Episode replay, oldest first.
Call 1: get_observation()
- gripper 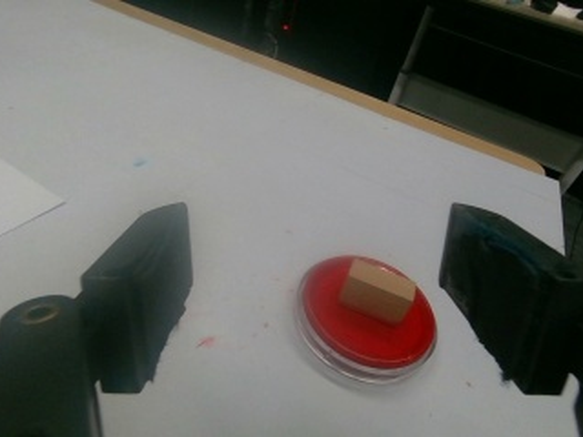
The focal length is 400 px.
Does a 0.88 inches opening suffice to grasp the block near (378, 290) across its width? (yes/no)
no
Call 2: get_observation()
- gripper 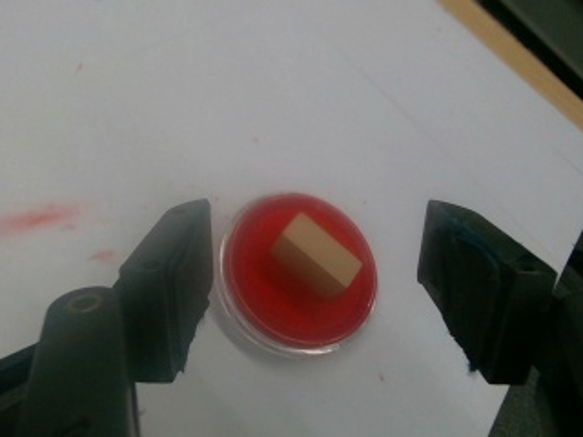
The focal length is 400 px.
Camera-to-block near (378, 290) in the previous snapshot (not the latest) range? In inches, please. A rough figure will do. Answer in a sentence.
The picture puts the block near (378, 290) in the previous snapshot (not the latest) at a depth of 8 inches.
